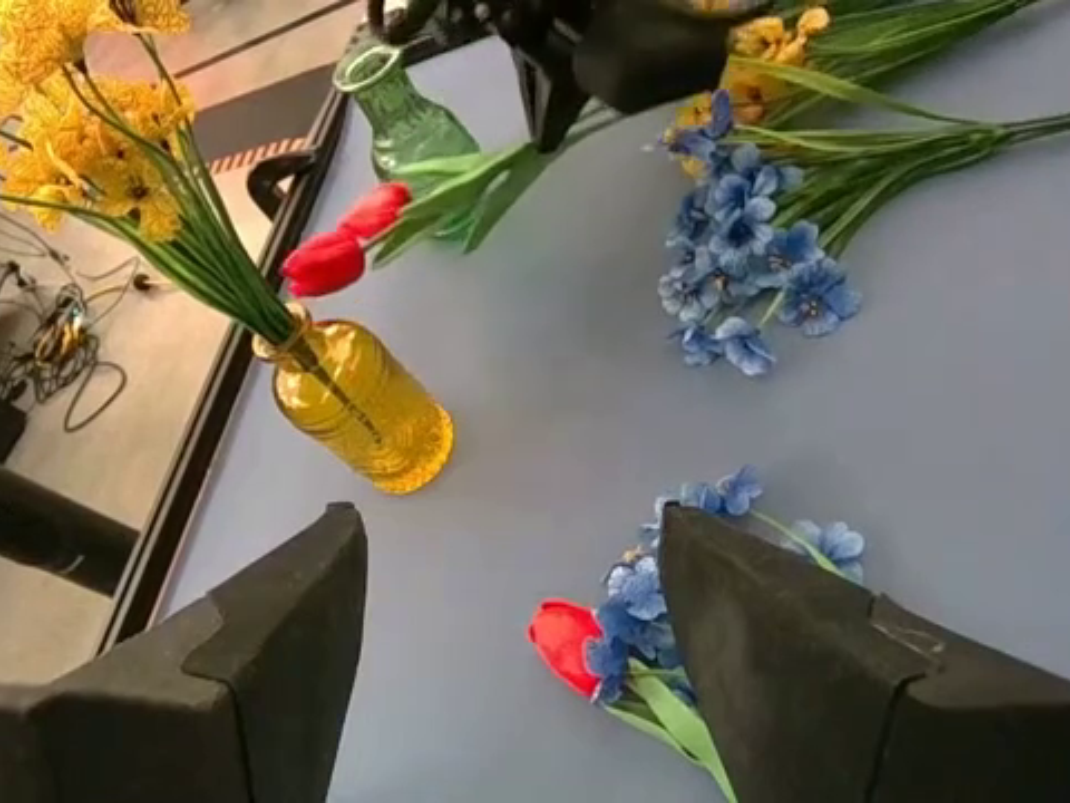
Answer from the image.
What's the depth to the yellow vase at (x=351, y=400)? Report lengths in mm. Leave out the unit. 367
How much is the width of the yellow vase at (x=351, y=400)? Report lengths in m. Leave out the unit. 0.058
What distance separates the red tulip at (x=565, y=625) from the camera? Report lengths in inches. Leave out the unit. 12.1
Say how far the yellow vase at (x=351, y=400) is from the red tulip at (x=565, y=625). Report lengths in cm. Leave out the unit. 15.0
